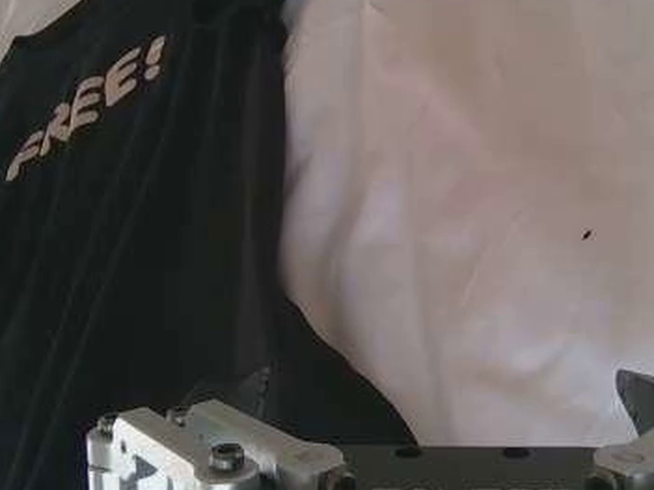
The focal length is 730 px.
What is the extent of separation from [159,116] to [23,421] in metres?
0.21

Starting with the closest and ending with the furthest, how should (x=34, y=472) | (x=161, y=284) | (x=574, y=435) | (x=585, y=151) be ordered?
(x=574, y=435) → (x=585, y=151) → (x=34, y=472) → (x=161, y=284)

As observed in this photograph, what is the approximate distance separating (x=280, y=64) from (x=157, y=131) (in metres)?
0.11

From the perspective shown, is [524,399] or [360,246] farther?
[360,246]

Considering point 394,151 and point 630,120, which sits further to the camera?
point 394,151

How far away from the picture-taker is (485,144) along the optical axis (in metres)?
0.30

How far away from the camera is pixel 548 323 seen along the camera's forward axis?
0.820 feet

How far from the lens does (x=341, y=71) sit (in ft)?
1.27

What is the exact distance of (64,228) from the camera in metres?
0.51

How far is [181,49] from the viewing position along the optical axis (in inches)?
20.71

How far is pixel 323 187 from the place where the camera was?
360 millimetres

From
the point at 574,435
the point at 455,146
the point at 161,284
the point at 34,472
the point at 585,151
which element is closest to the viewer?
the point at 574,435

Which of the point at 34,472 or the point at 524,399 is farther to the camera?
the point at 34,472

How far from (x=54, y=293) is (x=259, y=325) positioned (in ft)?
0.70

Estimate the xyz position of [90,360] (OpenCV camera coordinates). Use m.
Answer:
(-0.119, 0.059, 0.389)

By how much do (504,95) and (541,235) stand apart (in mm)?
71

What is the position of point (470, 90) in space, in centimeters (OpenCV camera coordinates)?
(6.3, -6.8, 31.7)

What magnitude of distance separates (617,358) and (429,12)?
0.20 meters

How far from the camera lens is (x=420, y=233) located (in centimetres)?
30.6

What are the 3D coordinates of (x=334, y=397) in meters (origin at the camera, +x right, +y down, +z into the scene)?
(0.003, 0.060, 0.290)

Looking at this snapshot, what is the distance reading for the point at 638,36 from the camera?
0.27 metres

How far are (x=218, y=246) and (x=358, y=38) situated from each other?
0.439ft

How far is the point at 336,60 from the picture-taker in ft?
1.30
